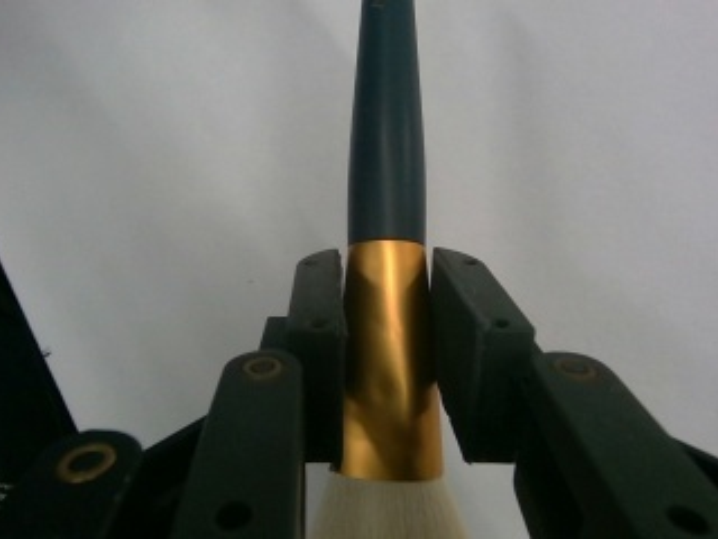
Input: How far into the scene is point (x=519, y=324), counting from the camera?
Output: 7.4 cm
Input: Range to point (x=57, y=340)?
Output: 18.7 cm
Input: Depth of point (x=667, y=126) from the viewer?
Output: 17.8 cm
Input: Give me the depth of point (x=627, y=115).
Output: 18.0 cm
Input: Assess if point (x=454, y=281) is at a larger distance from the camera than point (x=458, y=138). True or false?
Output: false
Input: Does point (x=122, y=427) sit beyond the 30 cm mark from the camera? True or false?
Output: false
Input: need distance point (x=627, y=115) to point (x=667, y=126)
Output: 1.4 cm
